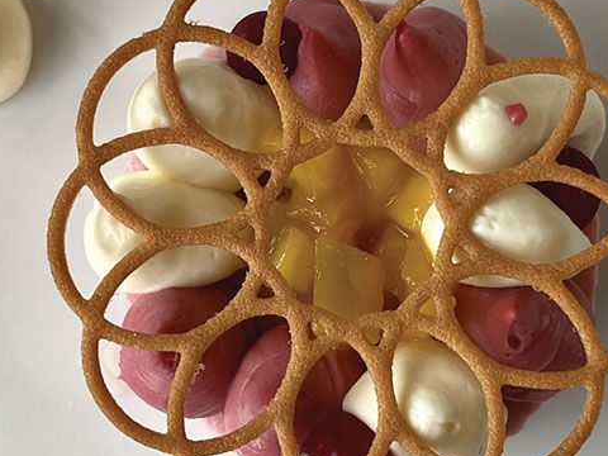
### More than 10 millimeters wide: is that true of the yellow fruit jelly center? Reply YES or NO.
YES

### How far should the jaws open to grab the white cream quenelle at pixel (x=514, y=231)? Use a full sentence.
A gripper closing on the white cream quenelle at pixel (x=514, y=231) needs an opening of about 16 millimeters.

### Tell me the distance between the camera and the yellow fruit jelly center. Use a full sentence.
In camera coordinates, the yellow fruit jelly center has a depth of 251 millimeters.

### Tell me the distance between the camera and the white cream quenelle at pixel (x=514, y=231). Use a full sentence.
From the lens, the white cream quenelle at pixel (x=514, y=231) is about 231 millimeters away.

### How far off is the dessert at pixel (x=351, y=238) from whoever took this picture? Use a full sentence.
The dessert at pixel (x=351, y=238) has a depth from the camera of 252 millimeters.

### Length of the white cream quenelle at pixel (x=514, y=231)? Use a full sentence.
A ruler laid along the white cream quenelle at pixel (x=514, y=231) would read about 26 millimeters.

